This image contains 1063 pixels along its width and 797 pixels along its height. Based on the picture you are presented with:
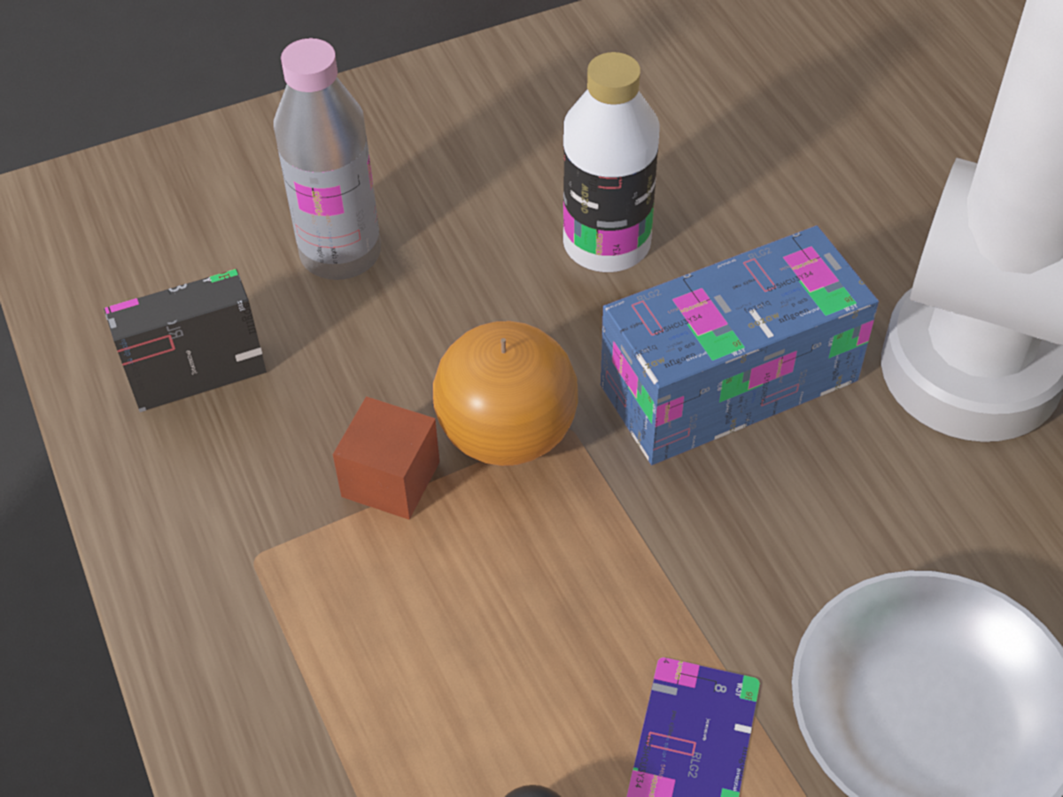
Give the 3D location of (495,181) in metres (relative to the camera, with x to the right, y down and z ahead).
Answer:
(-0.024, -0.145, 1.020)

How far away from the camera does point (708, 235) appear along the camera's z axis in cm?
98.9

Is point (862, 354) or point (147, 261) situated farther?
point (147, 261)

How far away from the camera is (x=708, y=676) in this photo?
0.800 meters

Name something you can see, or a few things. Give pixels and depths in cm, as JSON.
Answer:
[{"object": "bottle", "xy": [609, 168], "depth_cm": 89.8}]

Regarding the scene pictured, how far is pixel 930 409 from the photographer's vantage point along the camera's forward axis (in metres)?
0.880

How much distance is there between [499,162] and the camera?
1.031 metres

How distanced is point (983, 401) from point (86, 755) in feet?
3.129

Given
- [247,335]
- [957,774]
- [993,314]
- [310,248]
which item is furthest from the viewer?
[310,248]

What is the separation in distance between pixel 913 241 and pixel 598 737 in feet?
1.317

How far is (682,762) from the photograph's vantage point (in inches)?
30.36

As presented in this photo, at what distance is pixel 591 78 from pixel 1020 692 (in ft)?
1.334

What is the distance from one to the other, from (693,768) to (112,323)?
15.82 inches

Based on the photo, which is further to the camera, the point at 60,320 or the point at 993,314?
the point at 60,320

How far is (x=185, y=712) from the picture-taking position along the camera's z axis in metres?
0.792

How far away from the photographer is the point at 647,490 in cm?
87.1

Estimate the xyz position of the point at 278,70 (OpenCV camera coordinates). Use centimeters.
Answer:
(-33.4, -43.4, 202.0)

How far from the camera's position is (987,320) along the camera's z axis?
2.714 ft
